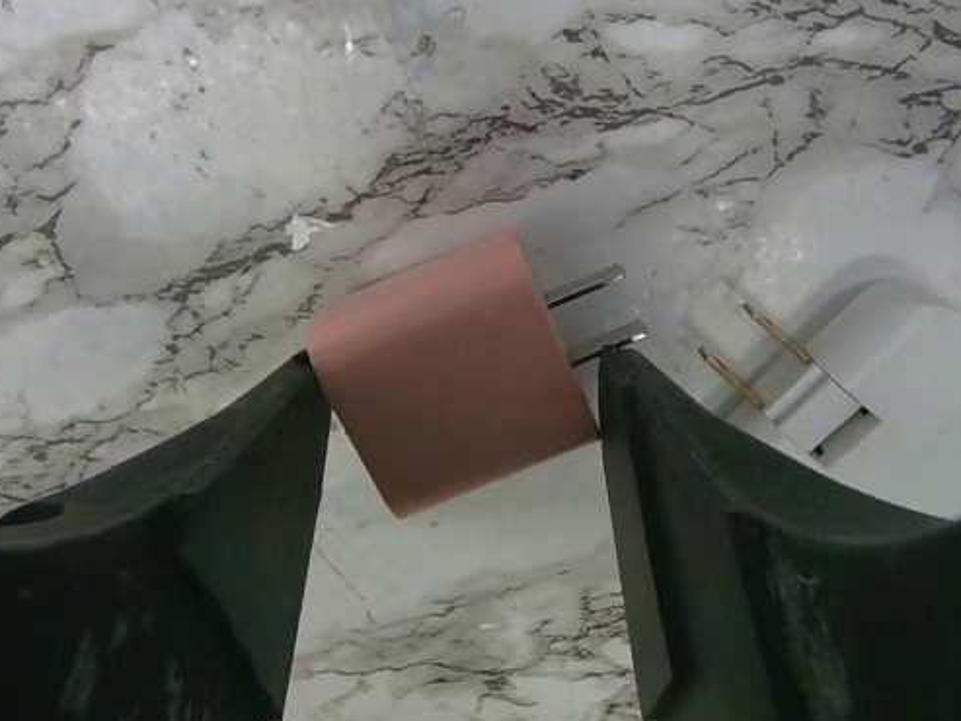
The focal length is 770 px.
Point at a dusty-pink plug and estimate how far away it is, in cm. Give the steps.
Location: (453, 371)
Opposite edges: (440, 255), (530, 465)
Span in the image = sqrt((530 - 440)^2 + (465 - 255)^2) = 228 px
Actual span: about 4.1 cm
Depth = focal length * actual span / span in the image = 770 * 4.1 / 228 = 13.8 cm
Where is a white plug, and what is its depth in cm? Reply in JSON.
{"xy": [891, 390], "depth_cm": 14.7}
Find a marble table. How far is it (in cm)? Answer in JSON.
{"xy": [170, 88], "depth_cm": 14.9}
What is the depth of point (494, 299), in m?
0.13
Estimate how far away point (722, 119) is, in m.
0.15
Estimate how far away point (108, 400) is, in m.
0.17
